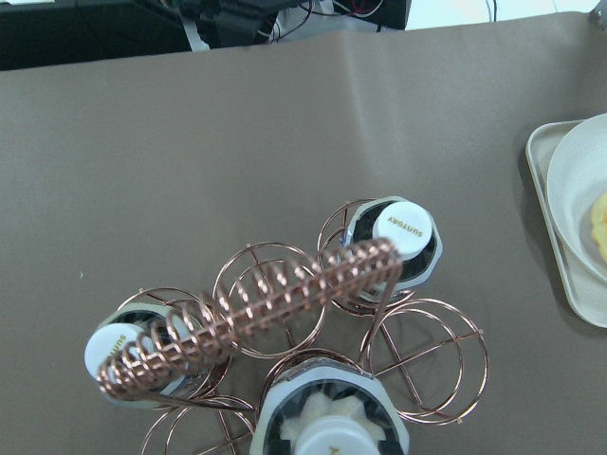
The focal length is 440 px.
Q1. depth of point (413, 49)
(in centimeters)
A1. About 52.7 centimeters.

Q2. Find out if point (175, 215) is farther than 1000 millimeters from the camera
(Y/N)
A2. N

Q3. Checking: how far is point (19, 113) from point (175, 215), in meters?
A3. About 0.230 meters.

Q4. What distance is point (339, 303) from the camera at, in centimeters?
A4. Its depth is about 43.5 centimeters.

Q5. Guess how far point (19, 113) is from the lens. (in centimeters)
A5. Roughly 50.8 centimeters.

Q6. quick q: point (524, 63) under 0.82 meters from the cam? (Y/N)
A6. Y

